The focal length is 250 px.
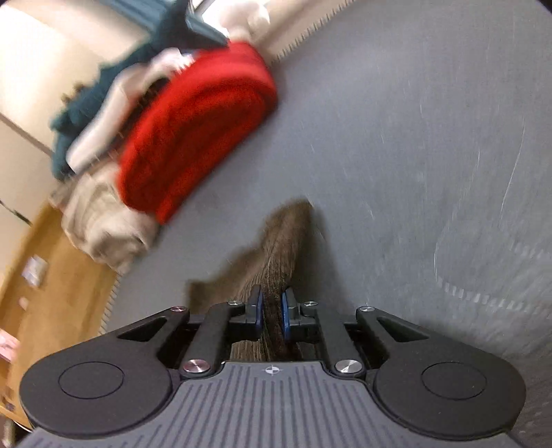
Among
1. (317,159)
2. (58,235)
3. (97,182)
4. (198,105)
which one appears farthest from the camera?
(58,235)

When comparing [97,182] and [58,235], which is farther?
[58,235]

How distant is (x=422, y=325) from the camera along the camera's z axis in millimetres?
124

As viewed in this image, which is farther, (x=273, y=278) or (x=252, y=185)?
(x=252, y=185)

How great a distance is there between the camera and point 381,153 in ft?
0.73

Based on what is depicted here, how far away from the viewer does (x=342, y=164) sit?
0.26m

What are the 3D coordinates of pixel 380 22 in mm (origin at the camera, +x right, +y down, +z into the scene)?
(235, -450, 387)

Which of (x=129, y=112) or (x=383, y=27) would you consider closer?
(x=383, y=27)

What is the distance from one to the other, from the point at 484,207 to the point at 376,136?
14.7cm

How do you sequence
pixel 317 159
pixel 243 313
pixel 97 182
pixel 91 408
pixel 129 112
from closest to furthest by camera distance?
pixel 91 408 → pixel 243 313 → pixel 317 159 → pixel 129 112 → pixel 97 182

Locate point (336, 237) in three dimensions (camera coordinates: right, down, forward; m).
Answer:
(0.056, 0.005, 0.217)

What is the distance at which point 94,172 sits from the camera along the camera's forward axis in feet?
2.72

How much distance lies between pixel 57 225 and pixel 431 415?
4.867ft

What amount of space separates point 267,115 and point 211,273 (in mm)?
405

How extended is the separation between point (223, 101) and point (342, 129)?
1.146 ft

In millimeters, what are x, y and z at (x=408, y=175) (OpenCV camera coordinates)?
(111, -45, 185)

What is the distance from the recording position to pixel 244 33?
32.43 inches

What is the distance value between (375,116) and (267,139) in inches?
10.83

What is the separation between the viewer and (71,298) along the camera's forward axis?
3.173 feet

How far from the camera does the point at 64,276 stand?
0.97 m

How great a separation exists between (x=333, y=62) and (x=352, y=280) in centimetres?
48.1

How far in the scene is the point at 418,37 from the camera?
0.841 ft

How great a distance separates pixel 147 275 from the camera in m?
0.77
